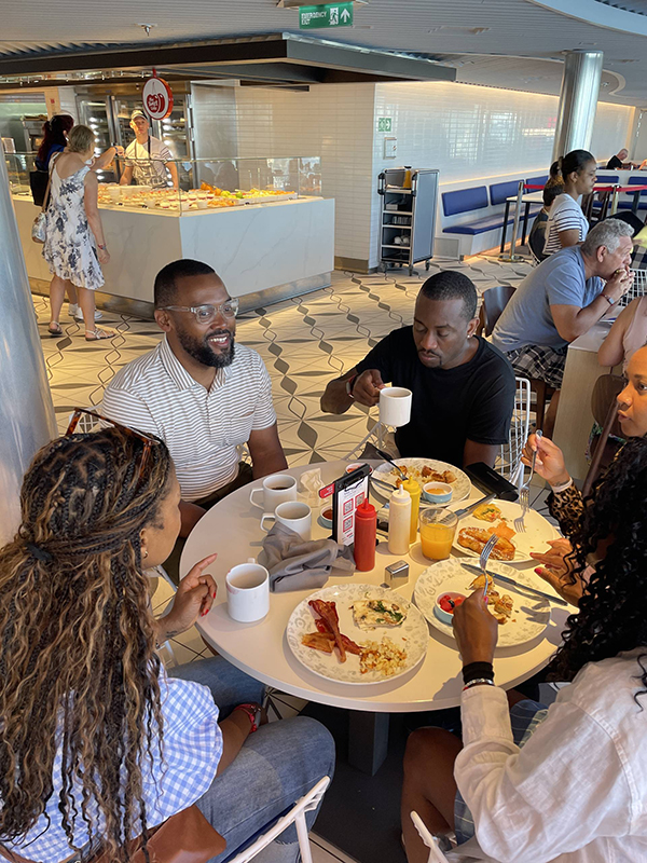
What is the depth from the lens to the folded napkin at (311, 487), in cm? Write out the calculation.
Edge pixels: (312, 468), (312, 507)
Actual span parallel to the image plane ≈ 12.1 cm
Span in pixels = 507 − 468 = 39 px
Focal length ≈ 630 px
Distance = focal length × actual span / span in pixels = 630 × 12.1 / 39 = 195.5 cm
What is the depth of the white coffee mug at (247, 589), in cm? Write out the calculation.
Edge pixels: (247, 562), (247, 623)
Actual span parallel to the image plane ≈ 13.8 cm
Span in pixels = 623 − 562 = 61 px
Distance = focal length × actual span / span in pixels = 630 × 13.8 / 61 = 142.5 cm
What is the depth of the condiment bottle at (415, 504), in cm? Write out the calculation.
Edge pixels: (406, 478), (414, 542)
Actual span parallel to the image plane ≈ 17.7 cm
Span in pixels = √((414 − 406)² + (542 − 478)²) = 64 px
Distance = focal length × actual span / span in pixels = 630 × 17.7 / 64 = 174.2 cm
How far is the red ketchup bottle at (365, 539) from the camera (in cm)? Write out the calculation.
Edge pixels: (366, 499), (364, 571)
Actual span parallel to the image plane ≈ 18.1 cm
Span in pixels = √((366 − 364)² + (571 − 499)²) = 72 px
Distance = focal length × actual span / span in pixels = 630 × 18.1 / 72 = 158.4 cm
